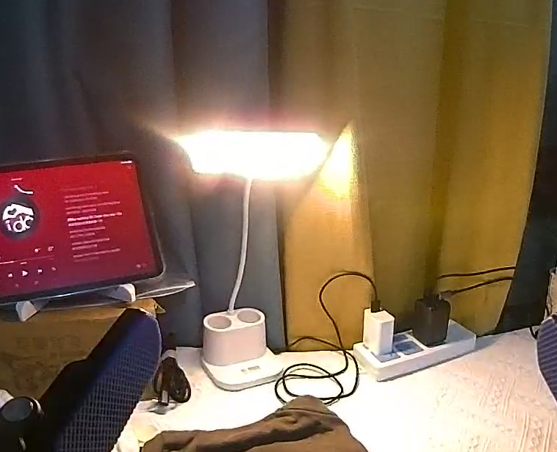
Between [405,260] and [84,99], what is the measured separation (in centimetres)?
50.9

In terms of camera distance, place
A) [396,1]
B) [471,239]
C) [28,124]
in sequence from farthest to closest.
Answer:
[471,239], [28,124], [396,1]

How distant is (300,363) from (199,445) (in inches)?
9.99

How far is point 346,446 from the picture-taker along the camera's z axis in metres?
0.445

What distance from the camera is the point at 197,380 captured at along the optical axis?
59.8 cm

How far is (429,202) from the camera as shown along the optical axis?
0.626 metres

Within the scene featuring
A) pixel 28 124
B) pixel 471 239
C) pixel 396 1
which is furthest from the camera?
pixel 471 239

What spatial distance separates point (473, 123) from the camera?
558 mm

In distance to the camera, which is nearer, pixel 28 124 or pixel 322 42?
pixel 322 42

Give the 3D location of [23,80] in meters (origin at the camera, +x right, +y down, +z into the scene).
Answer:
(-0.362, -0.189, 0.535)

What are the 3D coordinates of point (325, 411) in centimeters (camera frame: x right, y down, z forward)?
(4.8, 21.3, 48.7)

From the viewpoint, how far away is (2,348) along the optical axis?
17.81 inches

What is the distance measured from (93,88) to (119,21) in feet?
0.328

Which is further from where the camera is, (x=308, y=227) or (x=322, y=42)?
(x=308, y=227)

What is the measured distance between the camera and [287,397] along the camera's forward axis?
22.34 inches

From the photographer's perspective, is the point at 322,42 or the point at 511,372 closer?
the point at 322,42

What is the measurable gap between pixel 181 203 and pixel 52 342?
24.4 centimetres

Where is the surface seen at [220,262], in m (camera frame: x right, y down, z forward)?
(-0.080, 0.050, 0.619)

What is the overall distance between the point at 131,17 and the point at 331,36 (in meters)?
0.240

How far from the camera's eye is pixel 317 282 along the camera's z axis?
63.7 centimetres

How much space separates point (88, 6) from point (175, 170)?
0.807ft

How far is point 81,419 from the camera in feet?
0.253

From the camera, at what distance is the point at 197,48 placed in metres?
0.492
